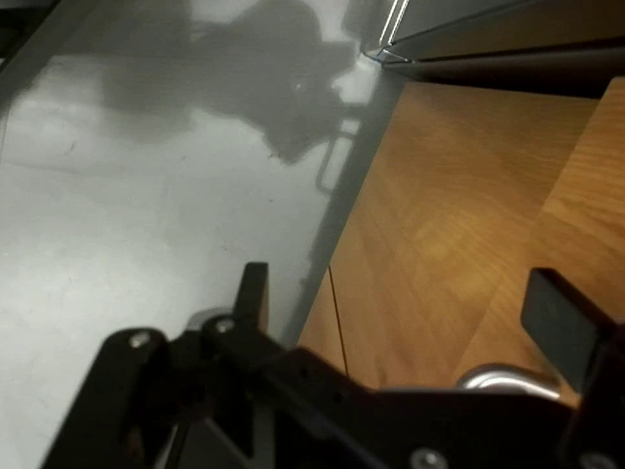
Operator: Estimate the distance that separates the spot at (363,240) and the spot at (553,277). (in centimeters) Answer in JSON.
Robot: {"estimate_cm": 59.2}
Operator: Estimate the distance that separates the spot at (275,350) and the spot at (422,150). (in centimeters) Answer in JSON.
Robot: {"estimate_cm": 53.6}
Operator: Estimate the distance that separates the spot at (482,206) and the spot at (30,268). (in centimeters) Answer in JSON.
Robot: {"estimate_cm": 99.0}
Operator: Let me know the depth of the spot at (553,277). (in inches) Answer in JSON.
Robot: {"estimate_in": 5.9}
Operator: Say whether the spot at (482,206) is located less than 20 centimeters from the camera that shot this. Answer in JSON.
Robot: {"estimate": false}
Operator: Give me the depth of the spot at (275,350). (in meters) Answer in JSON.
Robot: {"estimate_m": 0.104}
